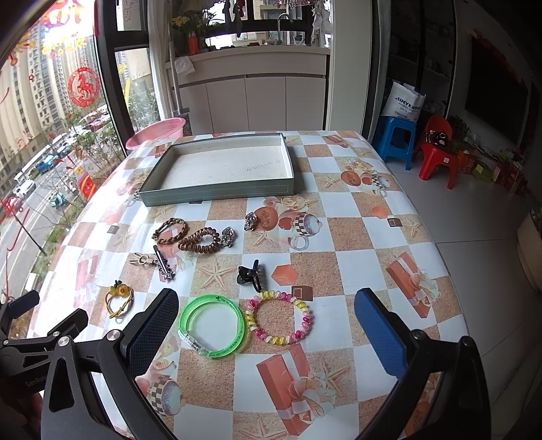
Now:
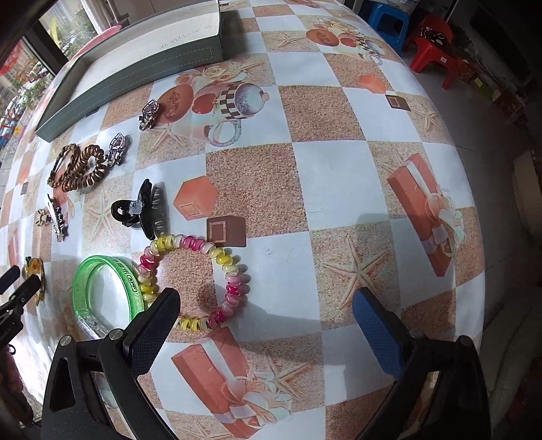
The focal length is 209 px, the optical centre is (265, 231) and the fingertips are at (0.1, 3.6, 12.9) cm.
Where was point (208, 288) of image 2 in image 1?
[290, 322]
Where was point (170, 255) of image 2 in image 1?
[268, 302]
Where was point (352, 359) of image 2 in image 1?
[372, 367]
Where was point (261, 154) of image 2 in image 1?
[320, 257]
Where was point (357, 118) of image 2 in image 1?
[369, 237]
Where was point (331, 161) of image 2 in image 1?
[355, 261]
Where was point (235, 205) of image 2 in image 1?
[307, 281]
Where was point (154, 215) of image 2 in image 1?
[259, 280]
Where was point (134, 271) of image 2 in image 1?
[240, 310]
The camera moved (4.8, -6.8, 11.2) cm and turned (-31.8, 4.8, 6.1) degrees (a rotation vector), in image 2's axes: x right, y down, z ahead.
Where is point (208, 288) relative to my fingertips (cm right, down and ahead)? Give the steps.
In image 1: (290, 322)
Lens distortion: small
Without the rotation = (290, 322) rotated by (31.8, -4.8, -6.1) degrees = (274, 199)
Parallax in y = 199 − 288 = -89 px
Pixels from centre = 199 − 231 = -32 px
Depth = (focal length × move down − pixels from centre × move ahead) / parallax = (209 × (-6.8) − (-32) × 11.2) / (-89) = (-1421.2 − (-358.4)) / (-89) = -1062.8 / (-89) = 11.9 cm
Right of the camera ≈ -3.4 cm
Down from the camera ≈ 3.4 cm
Offset = (right, down, depth) − fingertips = (-3.4, 3.4, 11.9) − (0.1, 3.6, 12.9) = (-3.5, -0.2, -1.0) cm
Between the fingers? maybe
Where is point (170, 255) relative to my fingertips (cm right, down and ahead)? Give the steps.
In image 1: (268, 302)
Lens distortion: too large to triangulate
Estimated depth ≈ 13.0 cm
Right of the camera ≈ -6.4 cm
Down from the camera ≈ 1.6 cm
Offset = (right, down, depth) − fingertips = (-6.4, 1.6, 13.0) − (0.1, 3.6, 12.9) = (-6.5, -2.0, 0.1) cm
Between the fingers? no
